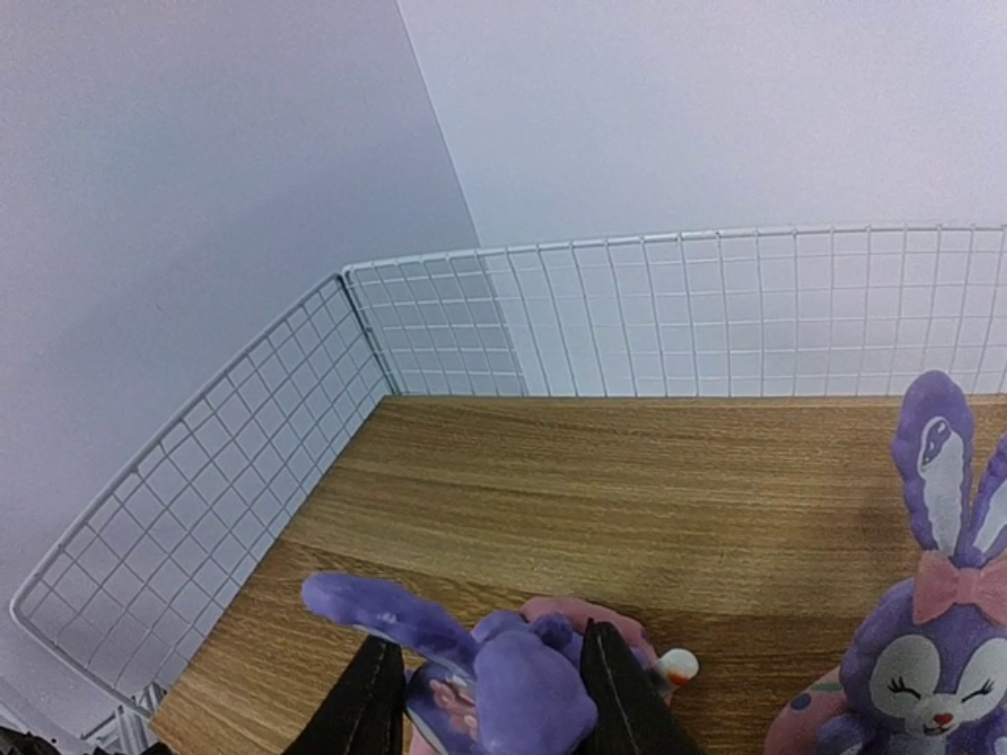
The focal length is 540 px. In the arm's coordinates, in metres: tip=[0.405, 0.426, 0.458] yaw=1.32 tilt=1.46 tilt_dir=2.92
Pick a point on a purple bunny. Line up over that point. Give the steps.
Purple bunny: at (512, 675)
Where the gripper would land: (489, 653)
Gap right in the image ≈ 0.007 m
Gap up in the image ≈ -0.011 m
Image right, in the arm's axes = (cos(yaw), sin(yaw)) = (cos(1.32), sin(1.32)) = (0.248, 0.969)
Image up, in the arm's axes = (-sin(yaw), cos(yaw)) = (-0.969, 0.248)
Move = gap right * image right + gap up * image up = 0.007 * (0.248, 0.969) + (-0.011) * (-0.969, 0.248) = (0.012, 0.004) m
New position = tip + move = (0.405, 0.426) + (0.012, 0.004) = (0.417, 0.430) m
Length of the move = sqrt(0.012^2 + 0.004^2) = 0.013 m
Lined up to begin with (within 0.02 m)? 0.013 < 0.02, so yes
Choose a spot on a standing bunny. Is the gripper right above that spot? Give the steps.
Standing bunny: at (921, 669)
Where the gripper would land: (489, 653)
Gap right in the image ≈ 0.076 m
Gap up in the image ≈ -0.026 m
Image right, in the arm's axes = (cos(yaw), sin(yaw)) = (cos(1.32), sin(1.32)) = (0.248, 0.969)
Image up, in the arm's axes = (-sin(yaw), cos(yaw)) = (-0.969, 0.248)
Move = gap right * image right + gap up * image up = 0.076 * (0.248, 0.969) + (-0.026) * (-0.969, 0.248) = (0.044, 0.067) m
New position = tip + move = (0.405, 0.426) + (0.044, 0.067) = (0.449, 0.493) m
Length of the move = sqrt(0.044^2 + 0.067^2) = 0.080 m
Lined up (within 0.02 m)? 0.080 >= 0.02, so no
